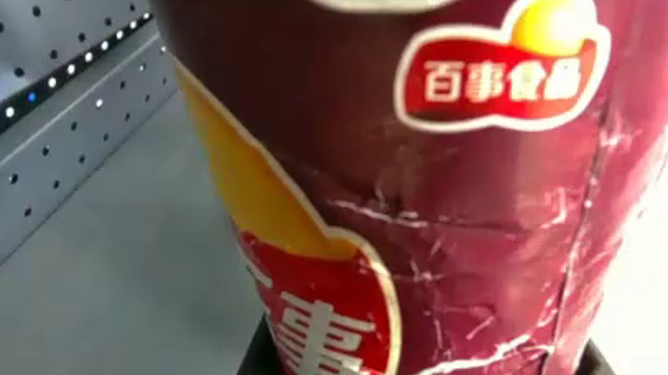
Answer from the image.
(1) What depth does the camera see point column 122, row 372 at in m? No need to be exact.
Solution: ~0.26 metres.
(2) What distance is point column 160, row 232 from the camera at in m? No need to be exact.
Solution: ~0.33 metres.
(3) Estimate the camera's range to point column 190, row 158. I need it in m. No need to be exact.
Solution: ~0.39 metres.
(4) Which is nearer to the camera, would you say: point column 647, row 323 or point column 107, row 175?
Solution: Point column 107, row 175.
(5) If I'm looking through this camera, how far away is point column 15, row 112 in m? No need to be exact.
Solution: ~0.32 metres.
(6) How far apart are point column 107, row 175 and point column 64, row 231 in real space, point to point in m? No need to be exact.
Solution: ~0.06 metres.
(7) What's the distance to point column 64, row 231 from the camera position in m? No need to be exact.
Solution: ~0.32 metres.
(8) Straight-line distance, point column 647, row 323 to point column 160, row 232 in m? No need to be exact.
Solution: ~0.43 metres.
